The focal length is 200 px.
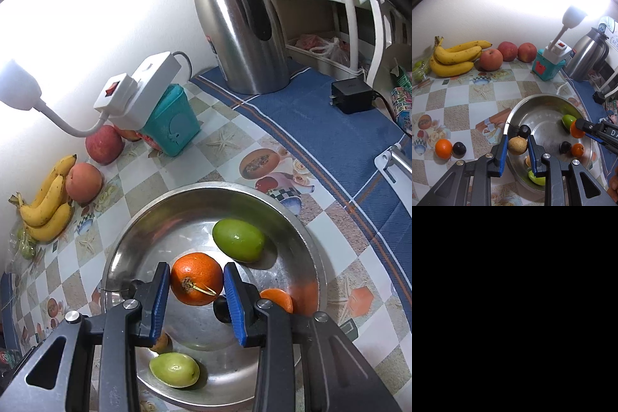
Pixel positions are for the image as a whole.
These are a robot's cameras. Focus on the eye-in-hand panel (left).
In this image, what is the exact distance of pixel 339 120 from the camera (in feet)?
0.713

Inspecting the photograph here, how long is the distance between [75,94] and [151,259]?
14.47 inches

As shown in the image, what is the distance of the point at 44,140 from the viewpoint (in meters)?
0.307

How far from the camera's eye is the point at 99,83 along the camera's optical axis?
29.7 centimetres

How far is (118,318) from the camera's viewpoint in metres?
0.062

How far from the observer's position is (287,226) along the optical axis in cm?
16.3

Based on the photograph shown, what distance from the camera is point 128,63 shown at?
11.65 inches

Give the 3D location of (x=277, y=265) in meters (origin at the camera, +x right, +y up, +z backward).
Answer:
(0.071, -0.057, -0.176)

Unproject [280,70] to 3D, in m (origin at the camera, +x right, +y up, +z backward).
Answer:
(0.130, 0.232, -0.256)

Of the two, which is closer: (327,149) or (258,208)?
(258,208)

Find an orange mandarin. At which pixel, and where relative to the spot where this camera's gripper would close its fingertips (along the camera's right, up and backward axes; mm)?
[197, 279], offset (1, 0, 14)

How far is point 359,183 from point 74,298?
17.72 inches

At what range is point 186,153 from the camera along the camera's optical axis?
283 millimetres

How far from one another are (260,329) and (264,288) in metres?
0.117

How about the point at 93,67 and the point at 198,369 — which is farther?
the point at 93,67

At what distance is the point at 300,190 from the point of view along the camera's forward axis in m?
0.200

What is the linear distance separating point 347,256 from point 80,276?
373mm

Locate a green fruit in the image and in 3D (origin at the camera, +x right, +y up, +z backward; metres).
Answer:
[238,239], at (0.029, -0.029, -0.170)

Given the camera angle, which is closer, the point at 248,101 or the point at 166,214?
the point at 166,214
